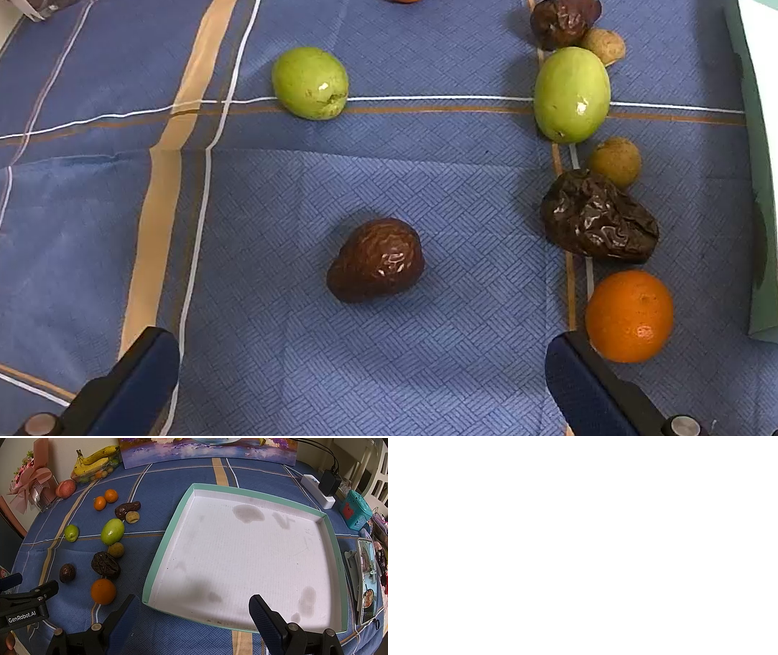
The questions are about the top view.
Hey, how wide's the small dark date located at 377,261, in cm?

It's about 4.2 cm across.

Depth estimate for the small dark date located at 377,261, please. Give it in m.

I'd say 0.178 m.

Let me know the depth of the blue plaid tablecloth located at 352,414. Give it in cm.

Roughly 17.7 cm from the viewpoint.

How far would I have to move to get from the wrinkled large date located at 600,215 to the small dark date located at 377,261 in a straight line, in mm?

I get 94 mm.

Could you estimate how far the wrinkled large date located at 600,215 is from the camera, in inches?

About 6.3 in.

